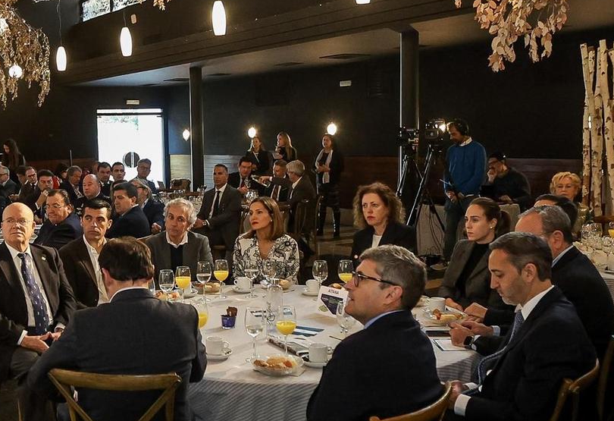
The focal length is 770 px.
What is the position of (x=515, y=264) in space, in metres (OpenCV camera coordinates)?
(0.72, 0.20, 3.03)

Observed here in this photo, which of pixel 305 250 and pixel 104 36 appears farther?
pixel 104 36

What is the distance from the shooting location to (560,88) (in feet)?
44.4

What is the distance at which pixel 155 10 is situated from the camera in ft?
54.3

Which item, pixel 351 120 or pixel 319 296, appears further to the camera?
pixel 351 120

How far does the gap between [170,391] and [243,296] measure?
1682 millimetres

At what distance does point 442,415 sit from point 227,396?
2.92 ft

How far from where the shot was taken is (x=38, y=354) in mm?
3916

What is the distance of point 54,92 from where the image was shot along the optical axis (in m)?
18.8

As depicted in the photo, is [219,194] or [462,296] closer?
[462,296]

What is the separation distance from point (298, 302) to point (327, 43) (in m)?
9.45

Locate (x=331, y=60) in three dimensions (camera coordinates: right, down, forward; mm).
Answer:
(372, -2895, 15687)

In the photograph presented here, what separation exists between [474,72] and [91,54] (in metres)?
9.38

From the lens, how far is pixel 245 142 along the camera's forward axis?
18.9 metres

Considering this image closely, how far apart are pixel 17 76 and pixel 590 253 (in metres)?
4.48

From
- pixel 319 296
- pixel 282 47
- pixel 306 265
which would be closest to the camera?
pixel 319 296

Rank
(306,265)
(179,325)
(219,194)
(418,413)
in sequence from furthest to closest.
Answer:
(219,194) → (306,265) → (179,325) → (418,413)

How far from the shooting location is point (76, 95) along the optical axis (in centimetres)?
1940

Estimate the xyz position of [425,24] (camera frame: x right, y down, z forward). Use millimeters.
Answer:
(1522, -2529, 11401)

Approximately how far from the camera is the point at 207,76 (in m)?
18.4

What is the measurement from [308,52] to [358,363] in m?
12.2

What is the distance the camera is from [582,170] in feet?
40.4

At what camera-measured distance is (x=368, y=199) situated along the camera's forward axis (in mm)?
5133
